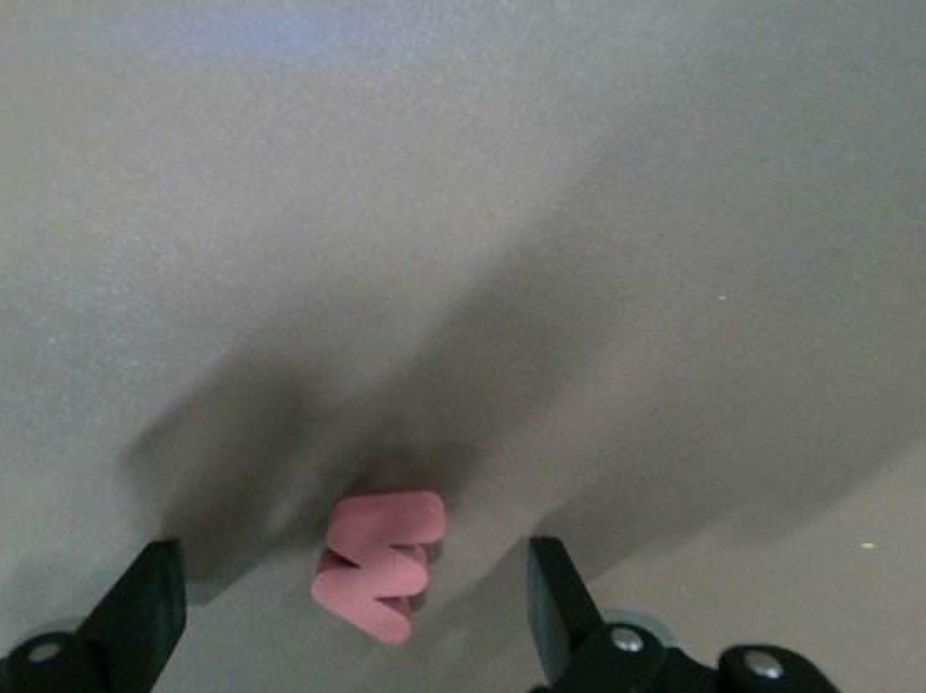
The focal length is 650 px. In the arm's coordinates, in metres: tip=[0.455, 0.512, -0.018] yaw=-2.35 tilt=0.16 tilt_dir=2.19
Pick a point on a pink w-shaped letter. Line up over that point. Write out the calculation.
Pink w-shaped letter: pixel (371, 571)
Spot straight below the gripper: (356, 554)
Gap right in the picture ≈ 0.005 m
Gap up in the picture ≈ 0.011 m (measured parallel to the ground, though from here the point appears below the landing spot)
Picture right, in the arm's axes = (cos(yaw), sin(yaw)) = (cos(-2.35), sin(-2.35)) = (-0.703, -0.711)
Picture up, in the arm's axes = (-sin(yaw), cos(yaw)) = (0.711, -0.703)
Move = gap right × picture right + gap up × picture up = 0.005 × (-0.703, -0.711) + 0.011 × (0.711, -0.703) = (0.004, -0.011) m
Goal = tip + move = (0.455, 0.512) + (0.004, -0.011) = (0.459, 0.501) m
Length of the move = √(0.004² + (-0.011)²) = 0.012 m
Lined up before moving (within 0.02 m)? 0.012 < 0.02, so yes
